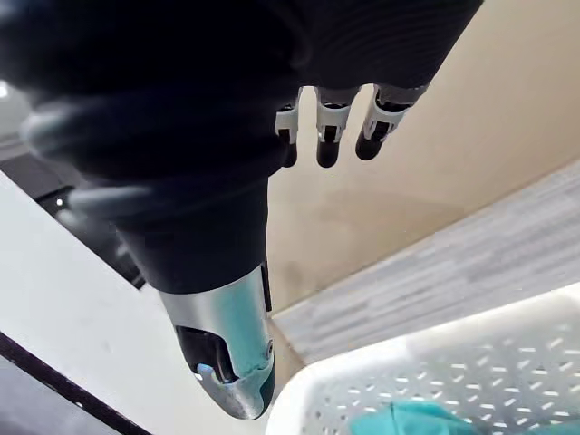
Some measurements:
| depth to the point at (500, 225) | 17 centimeters |
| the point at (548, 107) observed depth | 13 centimeters |
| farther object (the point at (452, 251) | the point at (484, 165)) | The point at (452, 251) |
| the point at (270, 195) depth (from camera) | 18 centimeters |
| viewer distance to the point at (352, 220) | 17 centimeters |
